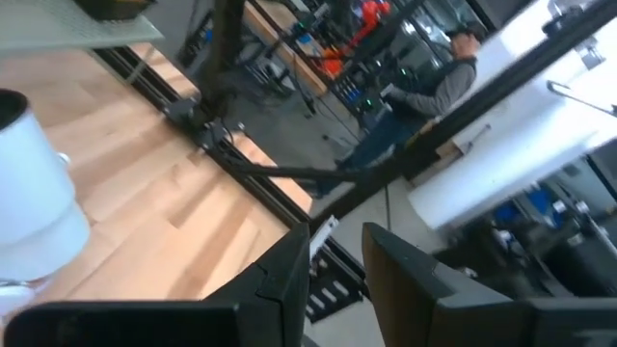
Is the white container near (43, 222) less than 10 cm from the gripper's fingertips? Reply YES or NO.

NO.

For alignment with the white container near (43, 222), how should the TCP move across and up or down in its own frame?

Left by 24.3 cm, down by 7.4 cm.

